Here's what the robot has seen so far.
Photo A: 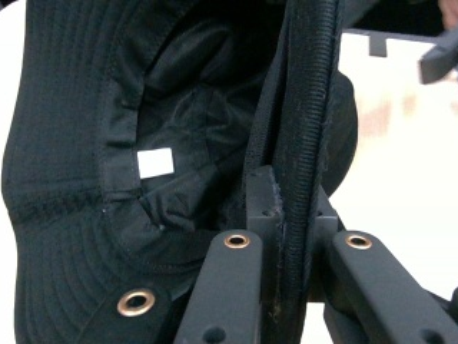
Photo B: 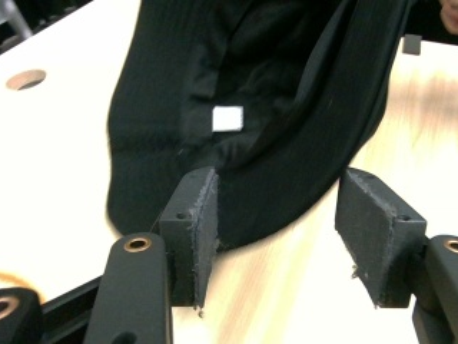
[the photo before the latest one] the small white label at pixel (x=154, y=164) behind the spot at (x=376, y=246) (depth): 0.20m.
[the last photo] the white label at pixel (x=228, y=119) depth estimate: 0.30m.
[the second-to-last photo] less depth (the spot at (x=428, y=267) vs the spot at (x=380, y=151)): The spot at (x=428, y=267).
